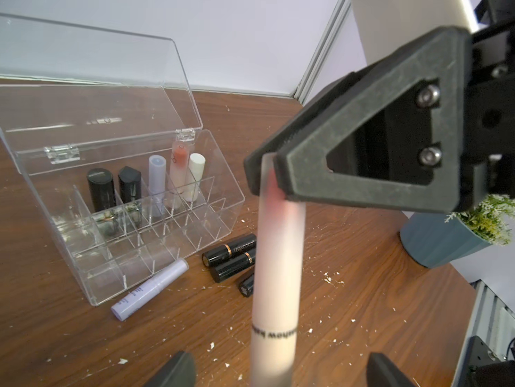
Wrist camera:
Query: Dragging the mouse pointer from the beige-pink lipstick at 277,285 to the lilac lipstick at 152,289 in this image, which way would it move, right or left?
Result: left
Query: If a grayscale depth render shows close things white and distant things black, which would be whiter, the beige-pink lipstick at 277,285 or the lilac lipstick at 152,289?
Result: the beige-pink lipstick
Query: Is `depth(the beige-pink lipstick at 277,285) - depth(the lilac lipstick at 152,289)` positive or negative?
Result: negative
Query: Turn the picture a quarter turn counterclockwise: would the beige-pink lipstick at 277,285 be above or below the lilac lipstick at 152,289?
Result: above
